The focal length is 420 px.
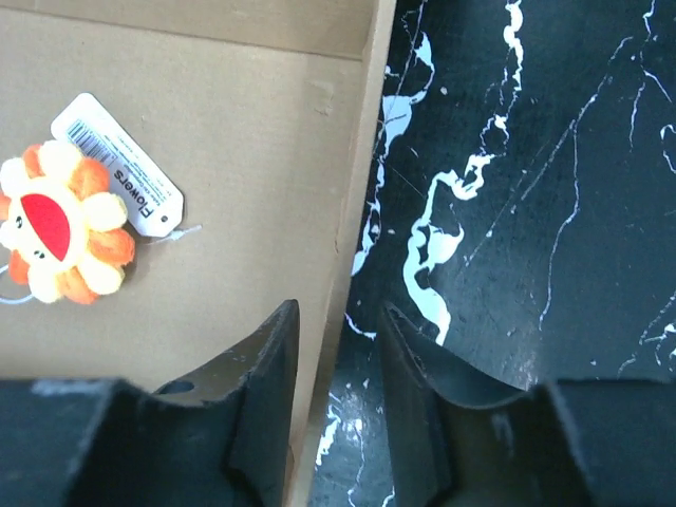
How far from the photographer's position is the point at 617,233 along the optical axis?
18.1cm

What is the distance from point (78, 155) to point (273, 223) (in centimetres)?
8.6

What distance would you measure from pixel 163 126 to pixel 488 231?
6.10 inches

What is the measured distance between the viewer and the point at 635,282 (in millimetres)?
182

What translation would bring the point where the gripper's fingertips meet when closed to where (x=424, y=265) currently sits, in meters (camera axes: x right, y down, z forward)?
(0.039, -0.016, 0.038)

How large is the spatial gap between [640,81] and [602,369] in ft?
0.417

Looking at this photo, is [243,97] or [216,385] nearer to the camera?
[216,385]

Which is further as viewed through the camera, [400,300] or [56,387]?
[400,300]

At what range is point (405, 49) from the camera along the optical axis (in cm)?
18.1

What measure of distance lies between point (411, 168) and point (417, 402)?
0.129 metres

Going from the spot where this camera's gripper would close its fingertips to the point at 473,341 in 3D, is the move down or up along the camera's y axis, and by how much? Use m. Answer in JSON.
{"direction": "down", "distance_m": 0.019}

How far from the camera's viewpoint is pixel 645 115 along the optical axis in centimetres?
17.7

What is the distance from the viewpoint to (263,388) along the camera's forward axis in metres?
0.086

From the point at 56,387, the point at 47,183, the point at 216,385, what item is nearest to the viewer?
the point at 56,387

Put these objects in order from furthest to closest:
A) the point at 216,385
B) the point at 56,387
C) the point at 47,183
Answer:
the point at 47,183 > the point at 216,385 > the point at 56,387

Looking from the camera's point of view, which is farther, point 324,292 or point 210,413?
point 324,292

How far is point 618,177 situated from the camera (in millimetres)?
179

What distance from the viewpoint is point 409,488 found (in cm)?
8.7

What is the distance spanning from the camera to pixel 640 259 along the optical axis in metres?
0.181

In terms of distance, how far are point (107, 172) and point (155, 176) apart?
0.020 meters

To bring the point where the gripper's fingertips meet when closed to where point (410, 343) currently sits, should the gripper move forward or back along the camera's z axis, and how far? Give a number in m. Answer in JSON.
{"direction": "back", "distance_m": 0.048}

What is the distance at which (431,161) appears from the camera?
184 mm

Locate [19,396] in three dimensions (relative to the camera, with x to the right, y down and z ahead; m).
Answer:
(-0.026, 0.011, 0.033)

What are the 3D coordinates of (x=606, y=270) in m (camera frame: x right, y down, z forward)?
(0.118, 0.006, 0.183)

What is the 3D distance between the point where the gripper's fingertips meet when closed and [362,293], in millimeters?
42

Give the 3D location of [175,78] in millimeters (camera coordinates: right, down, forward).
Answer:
(-76, -82, 187)
